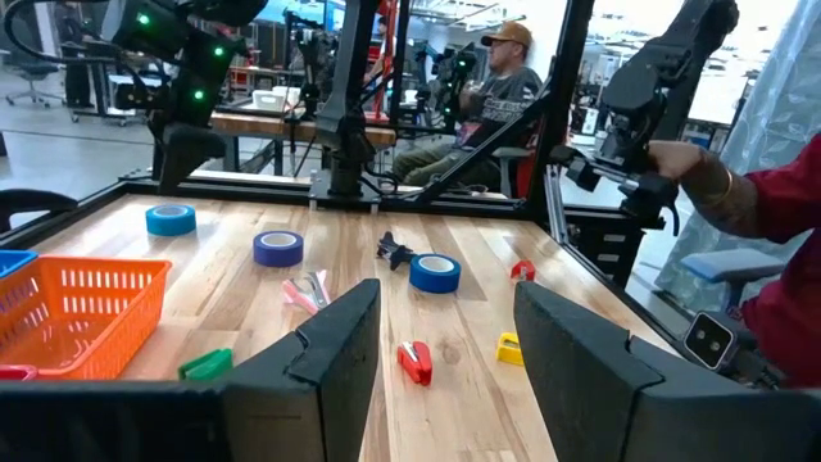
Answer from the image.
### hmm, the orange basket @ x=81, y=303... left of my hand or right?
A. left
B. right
A

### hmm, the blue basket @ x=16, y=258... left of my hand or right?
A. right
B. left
B

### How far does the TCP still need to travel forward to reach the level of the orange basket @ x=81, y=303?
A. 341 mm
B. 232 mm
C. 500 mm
B

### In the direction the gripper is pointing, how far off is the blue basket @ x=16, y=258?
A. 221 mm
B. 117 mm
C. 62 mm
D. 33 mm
A

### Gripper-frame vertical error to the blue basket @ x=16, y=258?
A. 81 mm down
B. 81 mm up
A

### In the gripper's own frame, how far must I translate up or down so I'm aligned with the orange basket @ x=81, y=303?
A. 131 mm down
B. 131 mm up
A

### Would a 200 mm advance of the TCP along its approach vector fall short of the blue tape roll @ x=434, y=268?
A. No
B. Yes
B

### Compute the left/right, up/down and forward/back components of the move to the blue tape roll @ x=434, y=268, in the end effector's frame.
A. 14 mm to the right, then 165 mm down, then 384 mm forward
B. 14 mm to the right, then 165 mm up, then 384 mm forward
A

